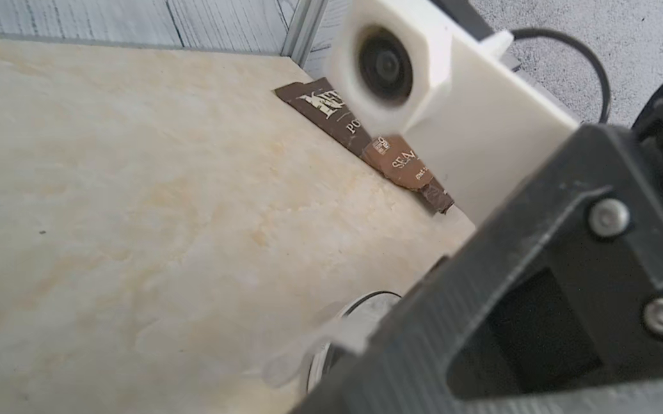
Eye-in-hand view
Need the farther of the surface at 132,262 and the surface at 641,247 from the camera. the surface at 132,262
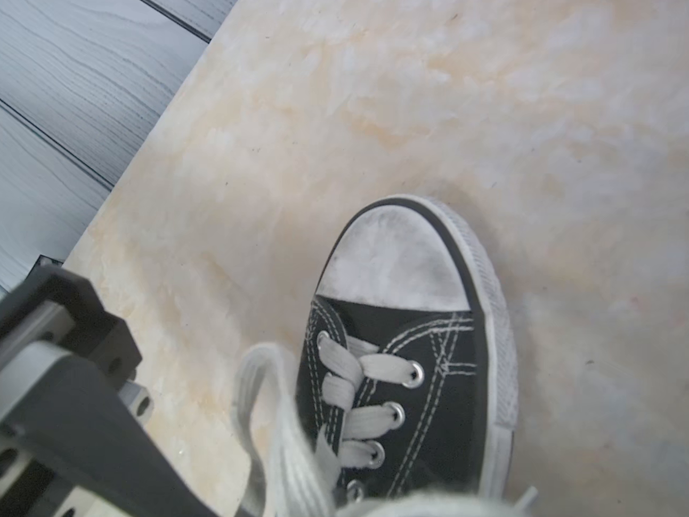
Need the farther of the surface at 124,90 and the surface at 356,486 from the camera. the surface at 124,90
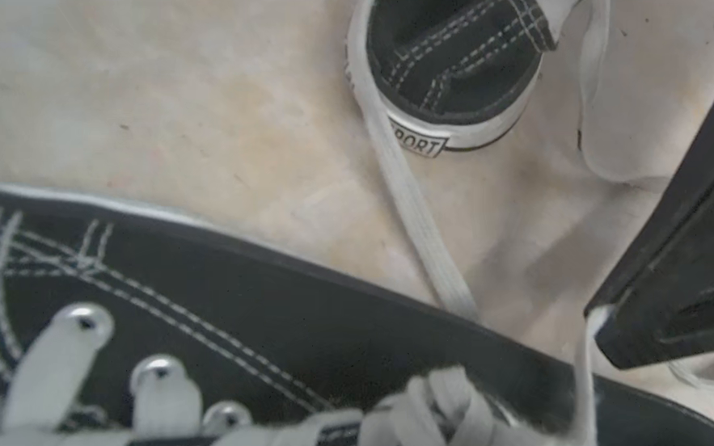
Need the farther of the surface at 515,250 and the surface at 396,390 from the camera. the surface at 515,250
